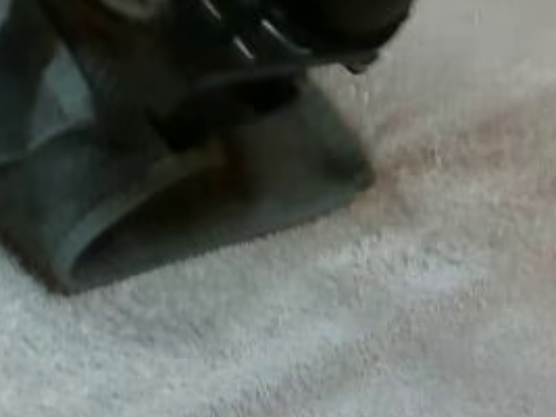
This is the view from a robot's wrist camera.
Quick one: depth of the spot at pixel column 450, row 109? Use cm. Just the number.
55.1

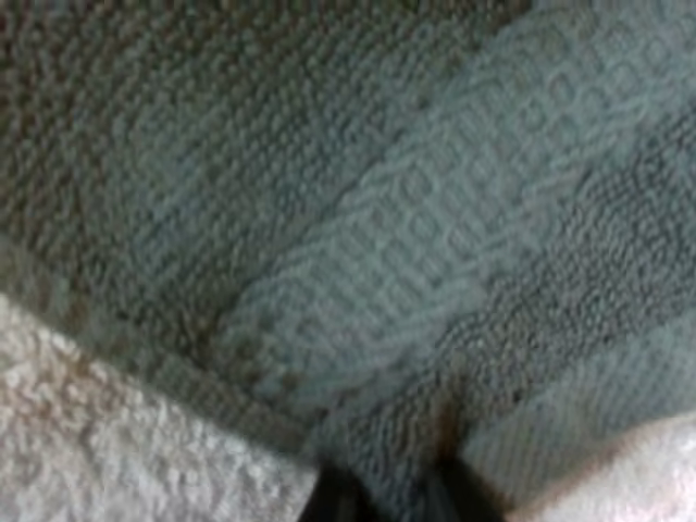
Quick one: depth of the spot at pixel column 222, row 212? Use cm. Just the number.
9.0

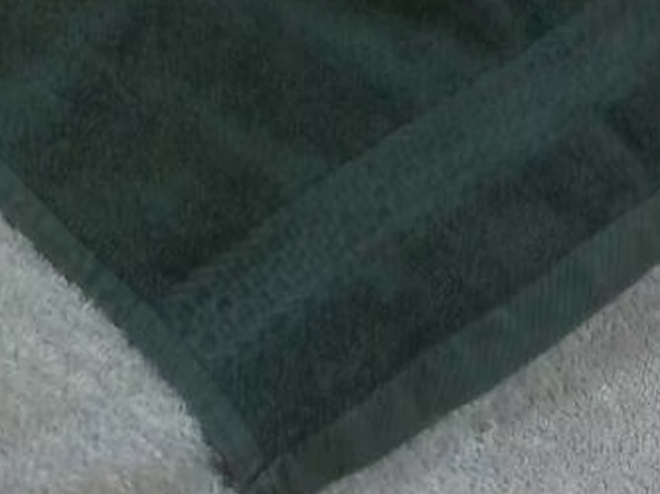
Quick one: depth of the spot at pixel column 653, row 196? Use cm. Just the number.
32.4

